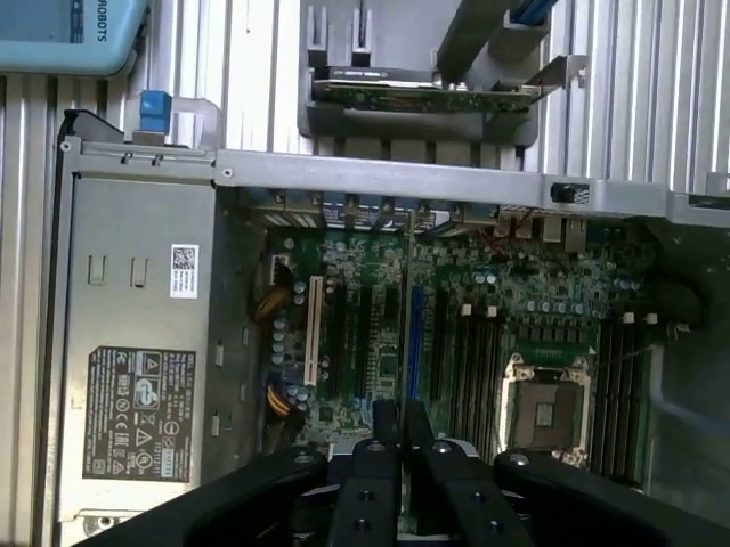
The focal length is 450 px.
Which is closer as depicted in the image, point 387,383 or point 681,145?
point 387,383

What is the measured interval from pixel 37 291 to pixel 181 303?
24.0 cm

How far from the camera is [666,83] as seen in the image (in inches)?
15.81

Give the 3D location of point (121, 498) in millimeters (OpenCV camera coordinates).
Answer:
(-116, 106, 213)

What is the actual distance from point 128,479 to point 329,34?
1.150 feet

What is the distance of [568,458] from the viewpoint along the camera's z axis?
1.230 feet

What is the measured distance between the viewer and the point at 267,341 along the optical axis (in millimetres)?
357

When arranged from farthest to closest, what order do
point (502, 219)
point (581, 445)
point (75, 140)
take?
point (581, 445) > point (502, 219) > point (75, 140)

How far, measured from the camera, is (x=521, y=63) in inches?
15.18

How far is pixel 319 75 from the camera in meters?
0.309

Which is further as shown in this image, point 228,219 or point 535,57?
point 535,57

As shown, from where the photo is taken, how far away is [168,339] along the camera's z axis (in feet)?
0.702

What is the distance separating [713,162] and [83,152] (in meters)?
0.491

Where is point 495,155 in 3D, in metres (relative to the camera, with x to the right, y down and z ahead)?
(0.115, -0.108, 0.392)

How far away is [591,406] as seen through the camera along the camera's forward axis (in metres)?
0.378

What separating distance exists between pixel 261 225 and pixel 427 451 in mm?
255

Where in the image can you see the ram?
(407, 308)

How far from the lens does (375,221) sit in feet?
0.972
